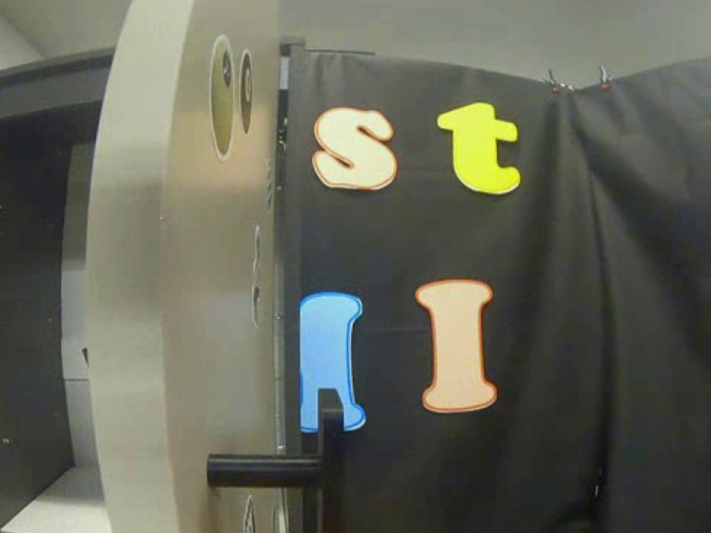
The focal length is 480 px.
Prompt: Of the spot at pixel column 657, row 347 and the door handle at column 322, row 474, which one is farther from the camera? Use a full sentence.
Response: Out of the door handle at column 322, row 474 and the spot at pixel column 657, row 347, the one further from the camera is the spot at pixel column 657, row 347.

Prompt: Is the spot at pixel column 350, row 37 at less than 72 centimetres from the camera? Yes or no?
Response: No.

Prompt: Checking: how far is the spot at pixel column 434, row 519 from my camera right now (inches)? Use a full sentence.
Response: The spot at pixel column 434, row 519 sits 33.7 inches from the camera.

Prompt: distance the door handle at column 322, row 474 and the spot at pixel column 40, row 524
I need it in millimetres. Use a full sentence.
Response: Taking depth into account, the door handle at column 322, row 474 and the spot at pixel column 40, row 524 are 437 millimetres apart.

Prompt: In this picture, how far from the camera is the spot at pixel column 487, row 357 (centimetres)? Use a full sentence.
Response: The range from the camera to the spot at pixel column 487, row 357 is 96.7 centimetres.

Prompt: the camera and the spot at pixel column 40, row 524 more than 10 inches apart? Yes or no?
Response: Yes.

